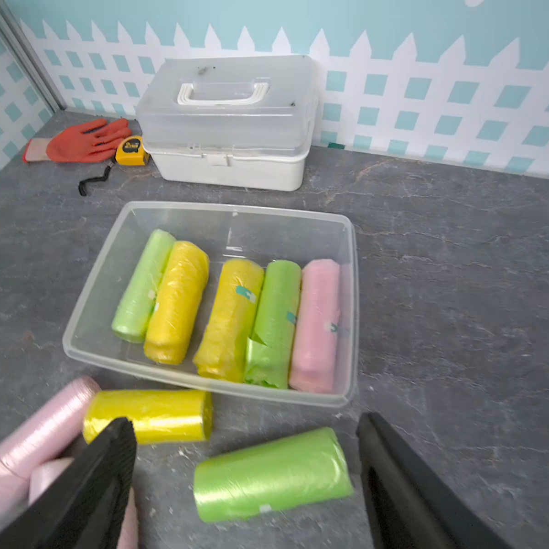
If the stored yellow rolls were moved to the other side of the loose green roll at (272, 475), which way would it travel in the picture, left or right?
Answer: Right
Measuring x from the photo's centre, increasing to the right, is the stored yellow rolls's horizontal error positive or negative?
Answer: Negative
Suppose the gripper picks items starting from the bottom of the frame and working up. Which of the loose green roll at (272, 475) or the stored yellow rolls does it pick second?
Answer: The stored yellow rolls
